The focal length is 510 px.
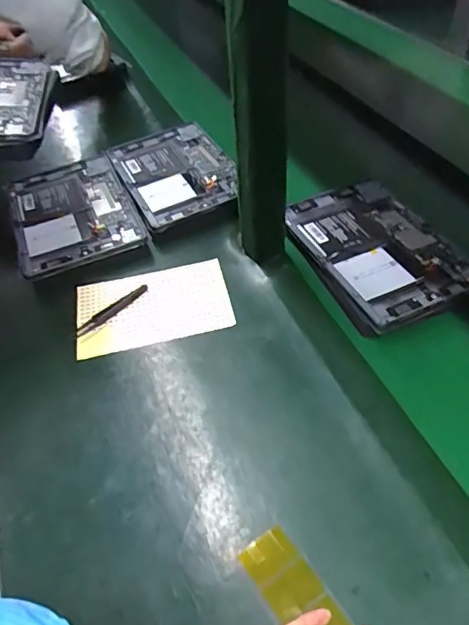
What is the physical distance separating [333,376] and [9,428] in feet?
1.186

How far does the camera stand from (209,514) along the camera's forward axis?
17.83 inches

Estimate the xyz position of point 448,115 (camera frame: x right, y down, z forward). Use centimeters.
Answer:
(66.6, -61.1, 154.7)

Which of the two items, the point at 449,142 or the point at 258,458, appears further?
the point at 449,142

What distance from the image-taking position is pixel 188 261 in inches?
27.28

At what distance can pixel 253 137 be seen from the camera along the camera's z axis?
1.812 ft

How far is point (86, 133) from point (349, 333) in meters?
0.739

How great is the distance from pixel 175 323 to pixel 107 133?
508mm

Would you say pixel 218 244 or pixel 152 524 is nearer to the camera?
pixel 152 524

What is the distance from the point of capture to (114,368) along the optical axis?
1.919ft

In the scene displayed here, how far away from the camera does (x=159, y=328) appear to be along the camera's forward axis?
2.115 feet

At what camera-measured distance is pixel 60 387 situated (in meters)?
0.580

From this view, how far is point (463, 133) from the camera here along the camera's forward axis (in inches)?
63.22

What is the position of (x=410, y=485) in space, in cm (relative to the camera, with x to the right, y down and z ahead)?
(15.5, 15.2, 44.4)

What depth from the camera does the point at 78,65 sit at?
0.991 m

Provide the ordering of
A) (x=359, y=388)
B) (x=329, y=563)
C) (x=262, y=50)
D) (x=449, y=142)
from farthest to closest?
(x=449, y=142), (x=359, y=388), (x=262, y=50), (x=329, y=563)

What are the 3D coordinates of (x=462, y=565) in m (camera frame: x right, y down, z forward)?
(0.178, 0.198, 0.394)

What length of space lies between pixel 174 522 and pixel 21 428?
21.9 centimetres

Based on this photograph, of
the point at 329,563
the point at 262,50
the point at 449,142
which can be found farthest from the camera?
the point at 449,142

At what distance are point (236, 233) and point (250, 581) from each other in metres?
0.448

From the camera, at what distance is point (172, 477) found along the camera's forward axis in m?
0.483

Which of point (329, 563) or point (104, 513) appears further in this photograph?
point (104, 513)

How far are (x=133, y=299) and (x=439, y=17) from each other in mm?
1256
